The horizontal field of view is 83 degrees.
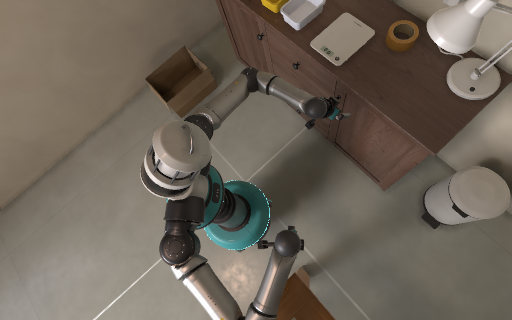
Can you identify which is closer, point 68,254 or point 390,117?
point 390,117

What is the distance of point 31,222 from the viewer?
213.4cm

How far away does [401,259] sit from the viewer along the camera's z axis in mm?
1646

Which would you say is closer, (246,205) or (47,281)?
(246,205)

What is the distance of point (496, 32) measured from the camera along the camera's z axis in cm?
99.2

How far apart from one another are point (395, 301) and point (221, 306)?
125.4 centimetres

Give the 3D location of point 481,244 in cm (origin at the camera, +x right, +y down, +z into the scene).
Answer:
(124.3, 46.6, 160.1)

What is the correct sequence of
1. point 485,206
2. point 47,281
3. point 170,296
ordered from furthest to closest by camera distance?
point 47,281 > point 170,296 > point 485,206

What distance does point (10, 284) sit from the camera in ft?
6.614

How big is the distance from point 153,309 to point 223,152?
3.565ft

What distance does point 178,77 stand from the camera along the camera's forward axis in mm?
2249

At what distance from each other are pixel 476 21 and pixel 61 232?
98.62 inches

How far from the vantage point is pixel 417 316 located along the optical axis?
5.095 feet

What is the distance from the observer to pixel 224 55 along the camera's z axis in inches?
89.89

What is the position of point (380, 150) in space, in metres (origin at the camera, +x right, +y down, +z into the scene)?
(0.591, -0.045, 1.378)

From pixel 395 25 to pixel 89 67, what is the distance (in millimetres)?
1792

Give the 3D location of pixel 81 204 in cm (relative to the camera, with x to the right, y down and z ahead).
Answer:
(-126.6, 32.3, 210.7)

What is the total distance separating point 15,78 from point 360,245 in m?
2.193

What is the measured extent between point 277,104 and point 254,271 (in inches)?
44.47

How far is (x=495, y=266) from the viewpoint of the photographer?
1559mm

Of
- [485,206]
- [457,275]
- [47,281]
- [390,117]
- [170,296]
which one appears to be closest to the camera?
[390,117]

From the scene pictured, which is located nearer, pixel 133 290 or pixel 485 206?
pixel 485 206

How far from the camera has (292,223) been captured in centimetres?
181.0
